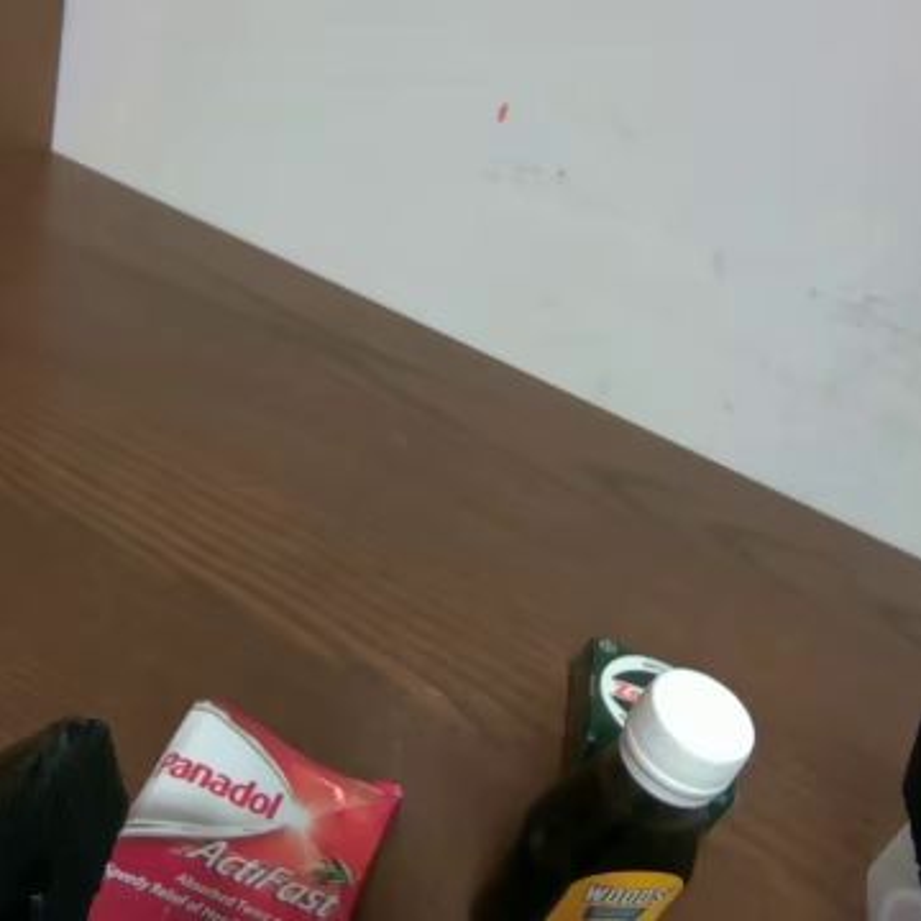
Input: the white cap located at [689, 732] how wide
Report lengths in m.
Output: Approx. 0.029 m
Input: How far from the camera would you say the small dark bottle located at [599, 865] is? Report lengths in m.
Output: Approx. 0.217 m
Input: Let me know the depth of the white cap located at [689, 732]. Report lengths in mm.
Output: Approx. 204 mm
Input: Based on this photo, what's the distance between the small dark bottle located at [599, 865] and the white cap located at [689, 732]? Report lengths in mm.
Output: Approx. 46 mm
